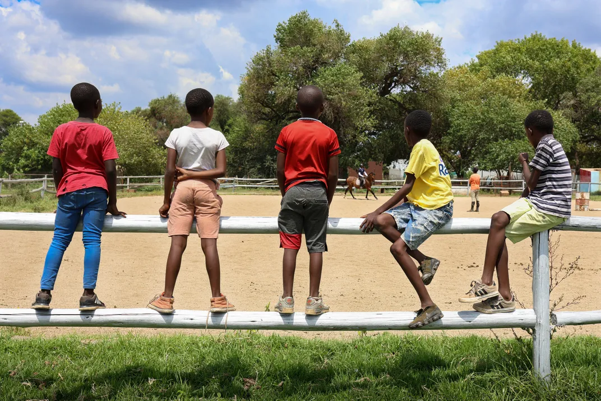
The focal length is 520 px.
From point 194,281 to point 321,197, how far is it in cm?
640

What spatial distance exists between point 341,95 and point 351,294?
2650cm

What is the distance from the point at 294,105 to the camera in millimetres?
36594

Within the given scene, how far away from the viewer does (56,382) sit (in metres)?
3.78

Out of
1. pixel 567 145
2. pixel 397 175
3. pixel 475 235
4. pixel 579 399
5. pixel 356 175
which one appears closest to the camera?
pixel 579 399

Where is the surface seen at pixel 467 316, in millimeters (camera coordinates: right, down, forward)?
(1084, 754, 3377)

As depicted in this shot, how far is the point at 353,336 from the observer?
5648 millimetres

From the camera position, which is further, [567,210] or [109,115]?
[109,115]

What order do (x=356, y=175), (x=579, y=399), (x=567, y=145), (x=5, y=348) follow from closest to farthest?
(x=579, y=399), (x=5, y=348), (x=567, y=145), (x=356, y=175)

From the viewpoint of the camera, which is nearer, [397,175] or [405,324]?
[405,324]

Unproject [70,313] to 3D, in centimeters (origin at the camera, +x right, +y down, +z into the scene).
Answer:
(-145, 71, 328)

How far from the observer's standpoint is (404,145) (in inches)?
1580

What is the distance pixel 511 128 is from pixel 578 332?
31.6 metres

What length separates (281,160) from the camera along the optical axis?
346cm

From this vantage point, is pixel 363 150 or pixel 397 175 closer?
pixel 363 150

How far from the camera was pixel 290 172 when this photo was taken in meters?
3.44

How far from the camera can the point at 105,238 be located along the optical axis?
45.1 feet

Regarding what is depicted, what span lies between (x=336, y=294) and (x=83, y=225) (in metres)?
5.59

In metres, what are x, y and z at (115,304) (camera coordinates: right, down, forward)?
(-2.63, 1.48, 7.37)

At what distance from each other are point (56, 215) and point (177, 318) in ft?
3.42

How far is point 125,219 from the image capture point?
11.2 feet

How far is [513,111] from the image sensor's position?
3519cm

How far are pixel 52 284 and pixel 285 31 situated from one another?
3932 cm
